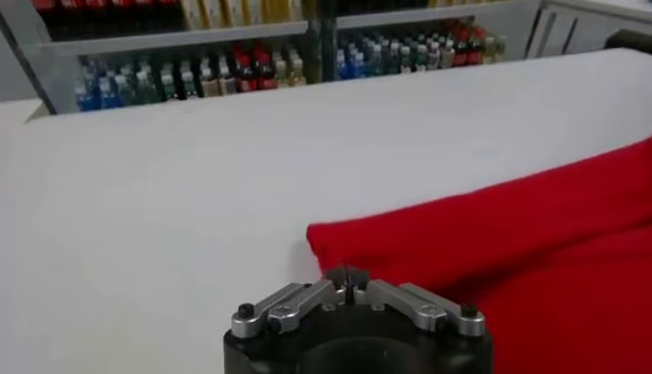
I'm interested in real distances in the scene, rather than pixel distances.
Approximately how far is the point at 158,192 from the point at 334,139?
0.779 feet

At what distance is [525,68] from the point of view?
67.5 cm

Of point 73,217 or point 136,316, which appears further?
point 73,217

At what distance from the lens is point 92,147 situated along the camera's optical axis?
18.32 inches

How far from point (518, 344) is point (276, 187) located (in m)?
0.282

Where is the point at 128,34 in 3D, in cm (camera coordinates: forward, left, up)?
(112.1, 65.7, 50.8)

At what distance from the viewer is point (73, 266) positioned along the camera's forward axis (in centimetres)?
31.6

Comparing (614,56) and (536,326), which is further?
(614,56)

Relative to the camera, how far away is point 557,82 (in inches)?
24.79

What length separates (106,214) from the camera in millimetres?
369

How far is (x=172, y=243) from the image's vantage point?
338 mm

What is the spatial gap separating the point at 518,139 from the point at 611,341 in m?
0.295

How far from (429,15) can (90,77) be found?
135.1 centimetres

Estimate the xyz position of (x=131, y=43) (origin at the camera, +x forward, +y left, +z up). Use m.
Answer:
(1.126, 0.650, 0.480)

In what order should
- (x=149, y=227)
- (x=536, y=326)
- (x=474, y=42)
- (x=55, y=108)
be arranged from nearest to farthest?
(x=536, y=326)
(x=149, y=227)
(x=55, y=108)
(x=474, y=42)

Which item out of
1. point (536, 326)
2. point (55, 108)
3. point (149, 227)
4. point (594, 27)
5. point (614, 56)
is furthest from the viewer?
point (594, 27)

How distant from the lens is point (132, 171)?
16.82 inches

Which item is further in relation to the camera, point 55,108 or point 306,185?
point 55,108

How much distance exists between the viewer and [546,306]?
0.915 ft

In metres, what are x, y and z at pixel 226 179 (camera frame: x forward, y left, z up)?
(0.416, 0.122, 0.009)

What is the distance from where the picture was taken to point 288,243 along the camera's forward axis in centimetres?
33.8

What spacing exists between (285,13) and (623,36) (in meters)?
2.010

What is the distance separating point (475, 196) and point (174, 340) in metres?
0.325
